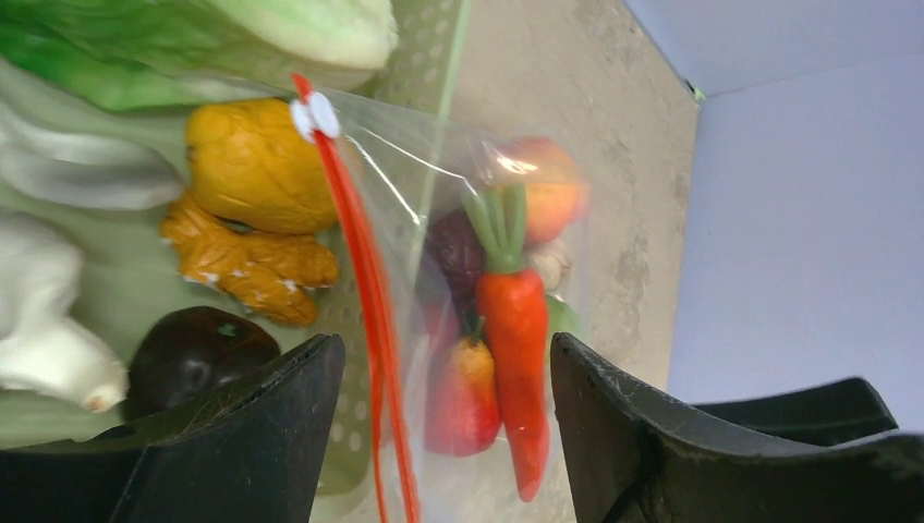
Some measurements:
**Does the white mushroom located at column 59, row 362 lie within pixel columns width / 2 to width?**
no

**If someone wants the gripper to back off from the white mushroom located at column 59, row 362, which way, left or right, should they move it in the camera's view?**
right

